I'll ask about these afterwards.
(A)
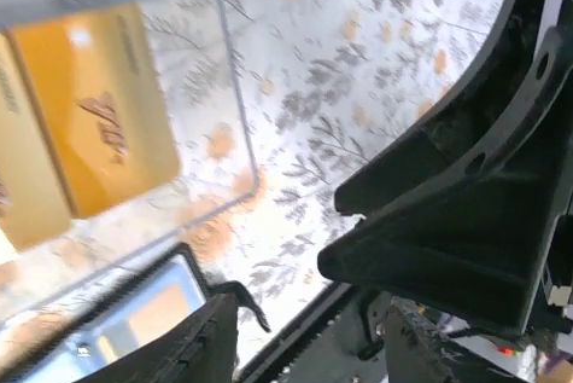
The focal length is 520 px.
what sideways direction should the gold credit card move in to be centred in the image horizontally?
right
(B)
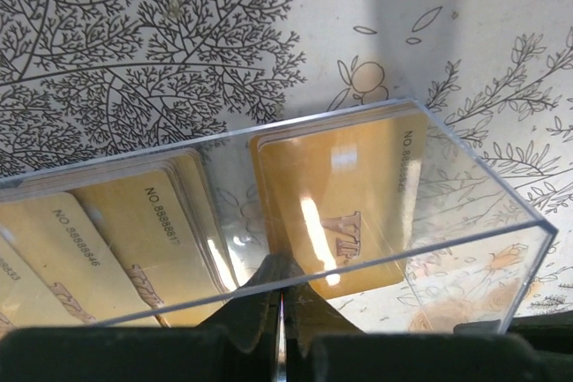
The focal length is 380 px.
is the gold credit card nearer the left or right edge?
left
